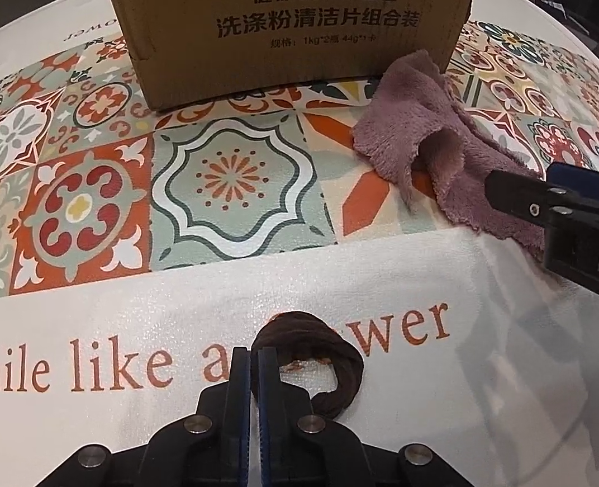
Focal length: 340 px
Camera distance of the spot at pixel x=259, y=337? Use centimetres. approx. 13.9cm
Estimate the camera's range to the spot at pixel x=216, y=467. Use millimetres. approx. 61mm
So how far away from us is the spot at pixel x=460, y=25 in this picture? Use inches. approx. 7.9in
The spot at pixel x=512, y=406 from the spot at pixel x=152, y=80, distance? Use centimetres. approx. 27.0cm
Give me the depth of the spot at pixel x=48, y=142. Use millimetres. approx. 198mm
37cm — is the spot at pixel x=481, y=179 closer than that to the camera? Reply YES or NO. YES
